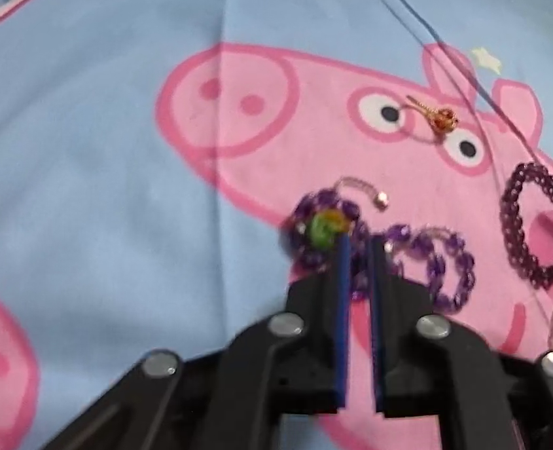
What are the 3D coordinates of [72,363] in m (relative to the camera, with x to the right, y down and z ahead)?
(-0.067, 0.046, 0.112)

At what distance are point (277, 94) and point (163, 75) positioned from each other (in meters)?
0.054

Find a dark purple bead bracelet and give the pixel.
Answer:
[511, 221]

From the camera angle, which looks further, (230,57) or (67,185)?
(230,57)

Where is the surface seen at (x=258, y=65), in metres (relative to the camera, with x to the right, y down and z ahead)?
(-0.010, -0.074, 0.181)

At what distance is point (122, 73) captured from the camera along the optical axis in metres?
0.165

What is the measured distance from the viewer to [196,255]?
0.137 m

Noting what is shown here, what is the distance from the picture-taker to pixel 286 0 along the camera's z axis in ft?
0.689

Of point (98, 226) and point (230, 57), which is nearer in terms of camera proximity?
point (98, 226)

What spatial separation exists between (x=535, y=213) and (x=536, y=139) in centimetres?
5.5

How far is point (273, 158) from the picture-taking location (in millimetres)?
159

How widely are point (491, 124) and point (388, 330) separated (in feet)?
0.535

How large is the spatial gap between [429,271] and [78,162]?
14.2cm

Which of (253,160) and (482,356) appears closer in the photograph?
(482,356)

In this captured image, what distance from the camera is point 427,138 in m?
0.178

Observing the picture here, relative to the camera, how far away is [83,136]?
149 mm

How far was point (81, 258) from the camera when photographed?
0.421 feet

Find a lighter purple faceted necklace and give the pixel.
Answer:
[305,255]

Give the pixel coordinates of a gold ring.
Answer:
(442,116)

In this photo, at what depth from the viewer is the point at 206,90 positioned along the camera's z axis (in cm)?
16.9
